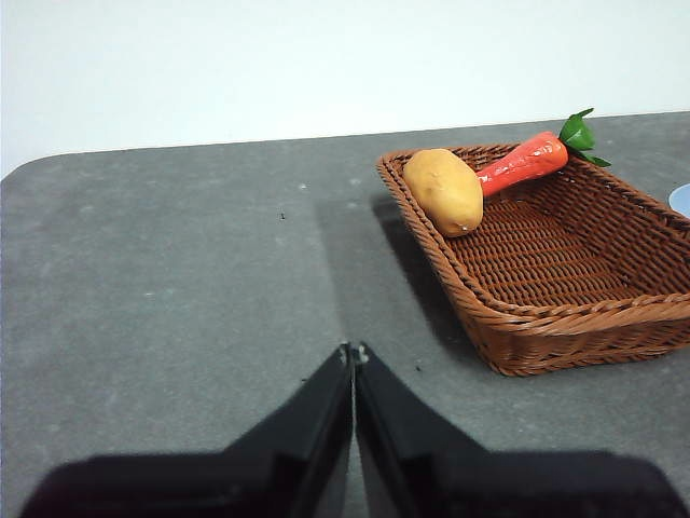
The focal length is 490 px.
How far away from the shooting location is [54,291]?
39.2 cm

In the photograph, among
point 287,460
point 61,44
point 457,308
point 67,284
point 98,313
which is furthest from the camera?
point 61,44

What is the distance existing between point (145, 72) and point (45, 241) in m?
0.304

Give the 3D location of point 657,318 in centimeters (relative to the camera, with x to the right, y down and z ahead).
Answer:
(15.9, 3.1, 25.9)

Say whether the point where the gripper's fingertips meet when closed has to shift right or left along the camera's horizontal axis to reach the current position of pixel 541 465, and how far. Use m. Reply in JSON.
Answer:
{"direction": "right", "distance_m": 0.021}

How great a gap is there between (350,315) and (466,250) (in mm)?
123

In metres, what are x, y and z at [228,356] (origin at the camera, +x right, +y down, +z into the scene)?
(-0.083, 0.064, 0.324)

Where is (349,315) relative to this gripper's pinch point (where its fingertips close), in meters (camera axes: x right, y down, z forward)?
(-0.002, 0.015, 0.230)

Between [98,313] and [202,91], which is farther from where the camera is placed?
[202,91]

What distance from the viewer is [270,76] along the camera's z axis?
2.287ft

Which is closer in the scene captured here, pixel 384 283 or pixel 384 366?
pixel 384 366

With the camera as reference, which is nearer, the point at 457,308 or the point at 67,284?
the point at 457,308

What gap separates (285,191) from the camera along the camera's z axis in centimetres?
57.0

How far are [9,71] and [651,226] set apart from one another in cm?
74.6

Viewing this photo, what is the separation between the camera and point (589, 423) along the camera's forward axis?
27.5 centimetres

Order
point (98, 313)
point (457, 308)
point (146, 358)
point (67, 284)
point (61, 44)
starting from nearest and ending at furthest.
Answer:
point (457, 308)
point (146, 358)
point (98, 313)
point (67, 284)
point (61, 44)

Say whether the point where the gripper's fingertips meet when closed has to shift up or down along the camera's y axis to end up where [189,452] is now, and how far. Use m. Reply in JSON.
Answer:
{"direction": "down", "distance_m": 0.076}

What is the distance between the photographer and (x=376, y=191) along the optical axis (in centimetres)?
56.9

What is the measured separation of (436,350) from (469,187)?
152 millimetres

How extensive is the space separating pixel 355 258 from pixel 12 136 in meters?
0.547

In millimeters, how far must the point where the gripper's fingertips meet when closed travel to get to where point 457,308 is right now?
169

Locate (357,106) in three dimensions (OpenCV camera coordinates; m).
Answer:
(0.006, -0.234, 0.747)

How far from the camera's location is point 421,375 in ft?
1.012

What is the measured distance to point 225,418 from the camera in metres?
0.281

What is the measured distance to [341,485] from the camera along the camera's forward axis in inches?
4.58

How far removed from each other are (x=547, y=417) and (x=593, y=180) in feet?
0.806

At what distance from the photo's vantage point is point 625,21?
761mm
